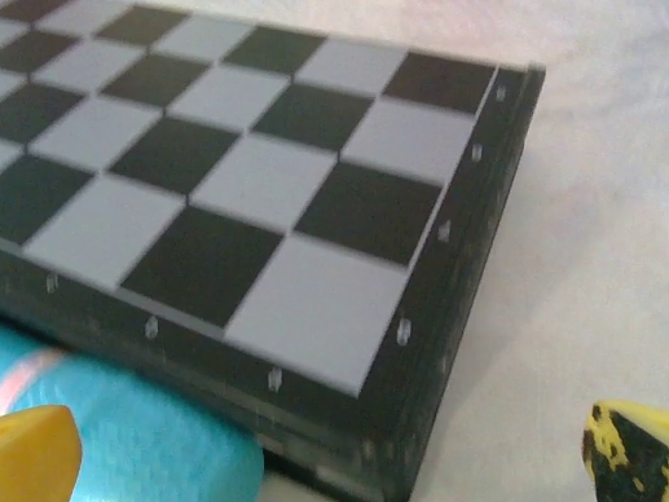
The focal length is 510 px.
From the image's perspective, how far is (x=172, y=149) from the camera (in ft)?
0.633

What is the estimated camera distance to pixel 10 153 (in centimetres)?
19.6

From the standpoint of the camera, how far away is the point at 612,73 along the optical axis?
0.282m

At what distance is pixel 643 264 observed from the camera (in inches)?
7.82

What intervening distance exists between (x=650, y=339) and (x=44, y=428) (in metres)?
0.184

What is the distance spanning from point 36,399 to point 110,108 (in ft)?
0.428

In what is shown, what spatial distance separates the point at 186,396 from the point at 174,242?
2.08 inches

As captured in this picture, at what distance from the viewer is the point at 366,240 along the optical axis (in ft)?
0.525

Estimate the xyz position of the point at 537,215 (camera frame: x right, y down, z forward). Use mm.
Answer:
(86, -15, 217)

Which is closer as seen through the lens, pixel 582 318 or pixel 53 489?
pixel 53 489

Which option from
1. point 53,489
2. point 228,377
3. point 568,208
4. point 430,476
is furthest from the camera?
point 568,208

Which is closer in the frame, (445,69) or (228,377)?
(228,377)

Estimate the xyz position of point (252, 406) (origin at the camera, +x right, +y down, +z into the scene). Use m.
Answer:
(-0.020, 0.039, 0.127)

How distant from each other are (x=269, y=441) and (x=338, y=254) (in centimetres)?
5.8

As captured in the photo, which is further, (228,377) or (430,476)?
(430,476)

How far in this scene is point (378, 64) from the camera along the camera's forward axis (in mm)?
224

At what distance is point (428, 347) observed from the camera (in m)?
0.135

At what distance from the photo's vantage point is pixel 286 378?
13.1cm

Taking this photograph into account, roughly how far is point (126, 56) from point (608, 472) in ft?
0.817

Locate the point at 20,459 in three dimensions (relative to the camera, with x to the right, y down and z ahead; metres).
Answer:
(-0.049, 0.032, 0.077)

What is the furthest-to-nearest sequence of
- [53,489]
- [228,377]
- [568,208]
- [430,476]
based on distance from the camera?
[568,208]
[430,476]
[228,377]
[53,489]

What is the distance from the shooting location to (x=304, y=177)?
0.589ft
